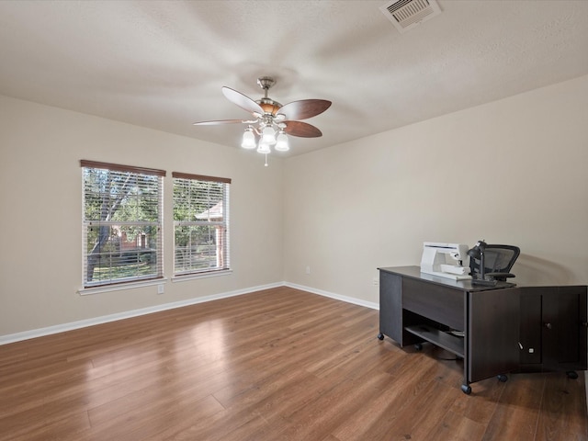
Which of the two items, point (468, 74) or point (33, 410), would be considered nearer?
point (33, 410)

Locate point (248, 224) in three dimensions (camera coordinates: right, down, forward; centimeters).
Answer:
(-84, 8, 500)

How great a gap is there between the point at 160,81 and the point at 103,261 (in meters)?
2.42

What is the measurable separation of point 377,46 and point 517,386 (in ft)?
9.33

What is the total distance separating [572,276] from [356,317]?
2.22 meters

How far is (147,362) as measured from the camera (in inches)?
97.5

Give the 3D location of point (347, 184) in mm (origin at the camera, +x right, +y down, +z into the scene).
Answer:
(873, -589, 4422)

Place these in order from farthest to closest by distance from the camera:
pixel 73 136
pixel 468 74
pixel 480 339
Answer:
1. pixel 73 136
2. pixel 468 74
3. pixel 480 339

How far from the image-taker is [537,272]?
8.82ft

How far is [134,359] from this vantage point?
2.52 m

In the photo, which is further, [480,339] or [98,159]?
[98,159]

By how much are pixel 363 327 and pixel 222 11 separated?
3323 millimetres

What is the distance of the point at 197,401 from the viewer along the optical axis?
194 cm

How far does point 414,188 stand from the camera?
11.9 ft

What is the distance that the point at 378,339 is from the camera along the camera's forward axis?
9.68ft

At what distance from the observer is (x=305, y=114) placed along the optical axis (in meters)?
2.36

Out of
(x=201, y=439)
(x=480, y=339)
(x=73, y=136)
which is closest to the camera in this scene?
(x=201, y=439)

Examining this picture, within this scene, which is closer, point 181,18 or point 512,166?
point 181,18

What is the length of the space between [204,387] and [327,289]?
292 centimetres

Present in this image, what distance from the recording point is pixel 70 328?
324 centimetres

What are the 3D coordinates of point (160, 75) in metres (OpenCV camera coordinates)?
(-1.21, -1.31, 2.46)

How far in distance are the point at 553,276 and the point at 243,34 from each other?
3.46m

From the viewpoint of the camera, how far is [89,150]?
11.2ft
